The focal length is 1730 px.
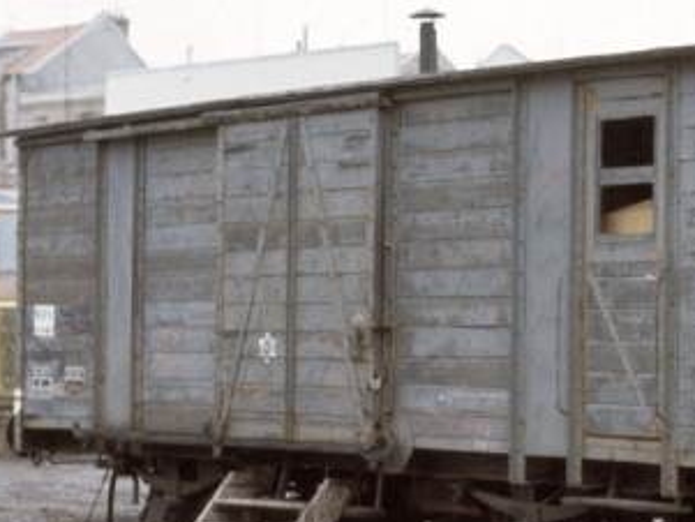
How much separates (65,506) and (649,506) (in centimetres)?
1073

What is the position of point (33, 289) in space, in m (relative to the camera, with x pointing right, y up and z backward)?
(-2.50, -0.23, -14.07)

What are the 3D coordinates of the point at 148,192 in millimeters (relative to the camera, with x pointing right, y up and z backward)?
(-1456, 499, -12928)

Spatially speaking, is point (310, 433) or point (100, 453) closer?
point (310, 433)

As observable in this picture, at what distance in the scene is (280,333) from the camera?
38.4 ft

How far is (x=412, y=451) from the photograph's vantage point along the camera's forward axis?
10.9m

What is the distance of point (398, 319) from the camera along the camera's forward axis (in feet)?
36.2

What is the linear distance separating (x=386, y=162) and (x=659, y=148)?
2114mm

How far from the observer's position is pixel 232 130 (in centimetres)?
1216

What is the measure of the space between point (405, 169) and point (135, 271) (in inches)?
110

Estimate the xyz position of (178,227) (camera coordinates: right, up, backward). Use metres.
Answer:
(-1.21, 0.24, -12.66)

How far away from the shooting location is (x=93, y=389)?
13.4 m

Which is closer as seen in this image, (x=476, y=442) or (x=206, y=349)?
(x=476, y=442)

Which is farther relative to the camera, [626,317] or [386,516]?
[386,516]

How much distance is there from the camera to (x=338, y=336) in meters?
11.3

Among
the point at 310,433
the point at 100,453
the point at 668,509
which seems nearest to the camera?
the point at 668,509

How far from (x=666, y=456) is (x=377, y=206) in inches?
106

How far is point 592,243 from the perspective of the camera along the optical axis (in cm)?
998

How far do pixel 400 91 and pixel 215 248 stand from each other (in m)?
2.04

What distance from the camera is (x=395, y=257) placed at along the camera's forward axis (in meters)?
11.1

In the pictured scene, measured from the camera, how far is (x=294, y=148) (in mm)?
11708

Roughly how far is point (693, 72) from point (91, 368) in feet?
19.1

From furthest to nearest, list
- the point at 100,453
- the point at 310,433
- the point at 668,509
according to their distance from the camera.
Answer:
the point at 100,453
the point at 310,433
the point at 668,509
